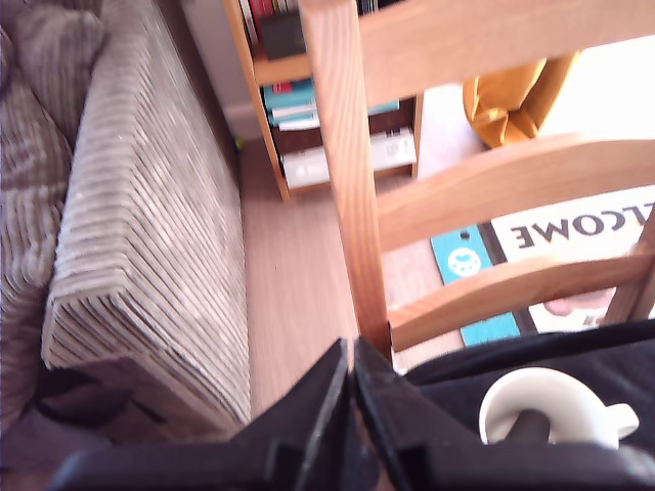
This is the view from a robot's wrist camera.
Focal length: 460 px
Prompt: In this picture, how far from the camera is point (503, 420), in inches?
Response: 13.4

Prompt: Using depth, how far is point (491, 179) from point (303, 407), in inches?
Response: 11.6

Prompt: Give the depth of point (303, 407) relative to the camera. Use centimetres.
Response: 9.1

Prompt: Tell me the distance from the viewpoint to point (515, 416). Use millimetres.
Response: 340

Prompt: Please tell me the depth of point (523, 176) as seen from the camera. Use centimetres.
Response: 34.8

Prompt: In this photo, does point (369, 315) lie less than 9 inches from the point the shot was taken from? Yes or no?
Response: No

